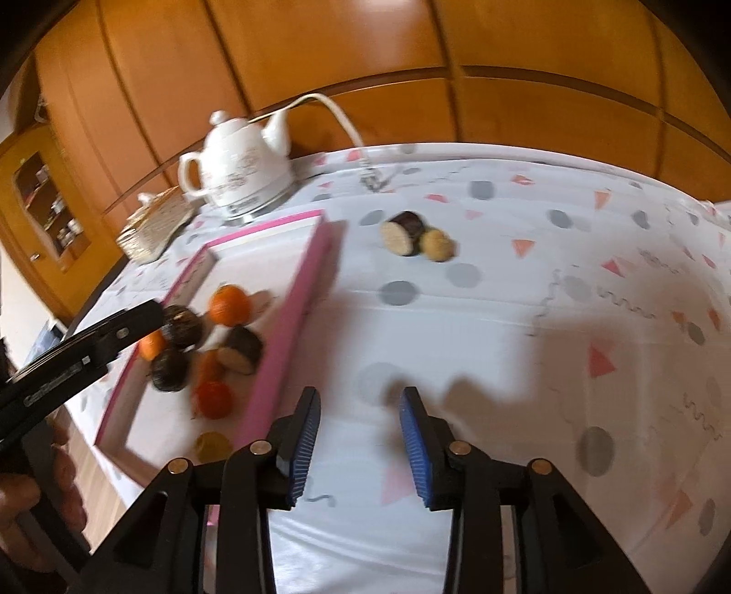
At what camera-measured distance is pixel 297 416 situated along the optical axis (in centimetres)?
9.5

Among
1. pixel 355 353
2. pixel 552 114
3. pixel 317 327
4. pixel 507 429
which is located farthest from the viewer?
pixel 552 114

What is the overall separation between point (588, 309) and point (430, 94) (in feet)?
1.24

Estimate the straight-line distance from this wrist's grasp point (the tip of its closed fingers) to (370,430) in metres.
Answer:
0.04

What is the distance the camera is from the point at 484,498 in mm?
54

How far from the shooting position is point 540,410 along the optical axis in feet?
0.45

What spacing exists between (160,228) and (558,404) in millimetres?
701

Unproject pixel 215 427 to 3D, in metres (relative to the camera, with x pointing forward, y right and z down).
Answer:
(0.178, -0.106, 0.081)

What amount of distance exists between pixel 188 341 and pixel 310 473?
173 millimetres

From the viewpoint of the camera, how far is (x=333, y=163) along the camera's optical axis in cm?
44.0

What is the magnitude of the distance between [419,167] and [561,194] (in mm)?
220

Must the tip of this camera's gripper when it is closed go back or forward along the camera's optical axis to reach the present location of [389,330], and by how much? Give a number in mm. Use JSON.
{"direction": "forward", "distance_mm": 72}

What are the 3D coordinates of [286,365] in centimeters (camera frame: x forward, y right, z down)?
(19.6, -5.2, 3.4)

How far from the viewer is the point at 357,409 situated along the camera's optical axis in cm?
16.7

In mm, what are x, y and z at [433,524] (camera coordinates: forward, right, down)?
(113, 38, 106)

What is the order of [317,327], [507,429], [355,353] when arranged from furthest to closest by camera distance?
1. [317,327]
2. [355,353]
3. [507,429]

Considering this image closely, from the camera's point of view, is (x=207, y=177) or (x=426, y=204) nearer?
(x=426, y=204)

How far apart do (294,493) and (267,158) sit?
445 millimetres

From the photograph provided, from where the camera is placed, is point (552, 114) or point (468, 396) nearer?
point (468, 396)

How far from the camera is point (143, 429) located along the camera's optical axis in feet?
0.63

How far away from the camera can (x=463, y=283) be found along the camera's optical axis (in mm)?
216

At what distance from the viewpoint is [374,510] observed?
0.12 meters

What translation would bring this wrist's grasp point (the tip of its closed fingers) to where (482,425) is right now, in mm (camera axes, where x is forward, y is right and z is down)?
(13, 69, 25)

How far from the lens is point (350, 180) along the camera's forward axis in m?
0.41

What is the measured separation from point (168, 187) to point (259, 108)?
1.427 feet

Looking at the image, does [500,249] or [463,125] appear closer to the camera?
[500,249]

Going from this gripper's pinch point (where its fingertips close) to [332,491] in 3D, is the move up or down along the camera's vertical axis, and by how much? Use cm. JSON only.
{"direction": "down", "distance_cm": 6.1}
